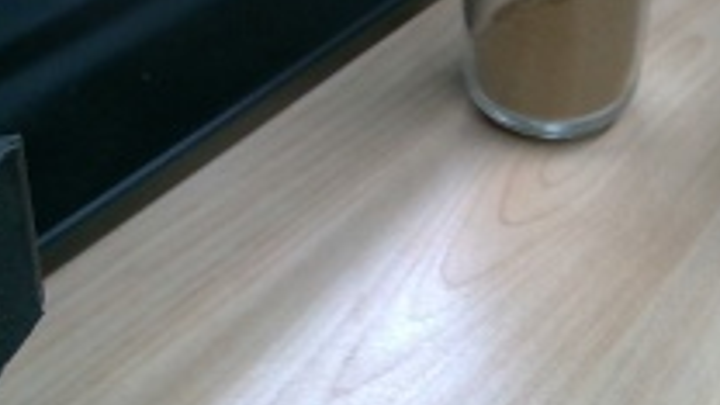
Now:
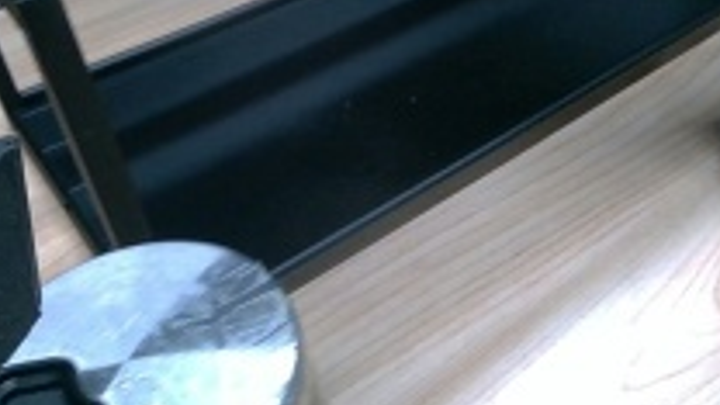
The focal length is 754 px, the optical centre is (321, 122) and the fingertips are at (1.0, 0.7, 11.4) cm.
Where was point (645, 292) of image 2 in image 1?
[370, 274]
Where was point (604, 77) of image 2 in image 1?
[349, 33]
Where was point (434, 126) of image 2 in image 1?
[163, 106]
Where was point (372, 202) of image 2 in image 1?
[76, 204]
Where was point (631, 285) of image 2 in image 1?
[357, 268]
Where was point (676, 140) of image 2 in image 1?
[425, 95]
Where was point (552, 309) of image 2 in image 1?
[269, 308]
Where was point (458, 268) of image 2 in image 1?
[175, 270]
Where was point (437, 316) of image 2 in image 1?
[144, 331]
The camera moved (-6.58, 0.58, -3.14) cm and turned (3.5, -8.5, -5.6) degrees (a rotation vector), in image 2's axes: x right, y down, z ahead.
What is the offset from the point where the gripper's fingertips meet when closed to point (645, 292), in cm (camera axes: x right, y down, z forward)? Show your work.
Match in image 1: (370, 274)
Lens distortion: small
Without the rotation = (370, 274) rotated by (-3.5, 8.5, 5.6) degrees = (468, 336)
Shift in x = 468 - 645 = -177 px
Pixels from centre = 468 - 321 = 147 px
Depth = (focal length · move right - pixels from centre · move ahead) / shift = (754 · (-6.58) - 147 · (-3.14)) / (-177) = (-4961.32 - (-461.58)) / (-177) = -4499.74 / (-177) = 25.4 cm
Right of the camera = (x - centre x) · depth / focal length = (645 - 321) · 25.4 / 754 = 10.9 cm
Down from the camera = (y - centre y) · depth / focal length = (292 - 122) · 25.4 / 754 = 5.7 cm
Offset = (right, down, depth) - fingertips = (10.9, 5.7, 25.4) - (1.0, 0.7, 11.4) = (9.9, 5.0, 14.0) cm
Would closing now pinch that exact spot? no
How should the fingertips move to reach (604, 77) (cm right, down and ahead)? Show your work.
Match in image 1: (349, 33)
Lens distortion: small
Without the rotation = (349, 33) rotated by (-3.5, 8.5, 5.6) degrees = (468, 87)
Shift in x = 468 - 604 = -136 px
Pixels from centre = 468 - 321 = 147 px
Depth = (focal length · move right - pixels from centre · move ahead) / shift = (754 · (-6.58) - 147 · (-3.14)) / (-136) = (-4961.32 - (-461.58)) / (-136) = -4499.74 / (-136) = 33.1 cm
Right of the camera = (x - centre x) · depth / focal length = (604 - 321) · 33.1 / 754 = 12.4 cm
Down from the camera = (y - centre y) · depth / focal length = (77 - 122) · 33.1 / 754 = -2.0 cm
Offset = (right, down, depth) - fingertips = (12.4, -2.0, 33.1) - (1.0, 0.7, 11.4) = (11.4, -2.7, 21.7) cm
Would closing now pinch that exact spot? no
